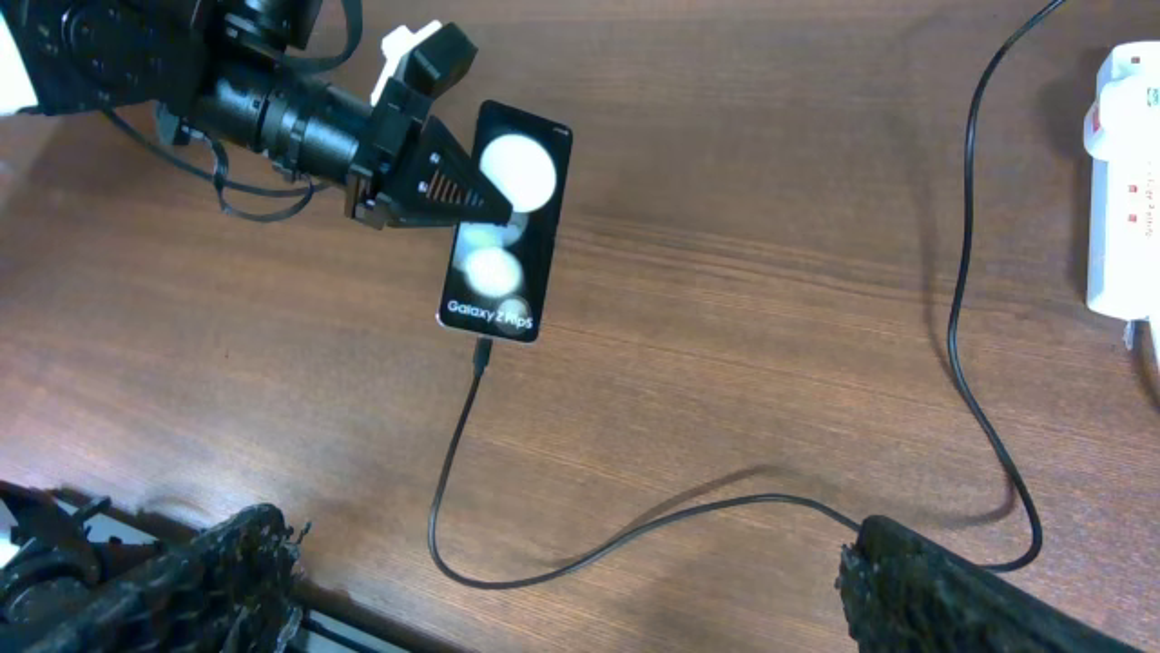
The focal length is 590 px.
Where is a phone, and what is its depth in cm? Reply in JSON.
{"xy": [521, 153], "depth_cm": 41.6}
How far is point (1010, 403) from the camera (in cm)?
37.6
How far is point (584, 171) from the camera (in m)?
0.541
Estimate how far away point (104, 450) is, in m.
0.569
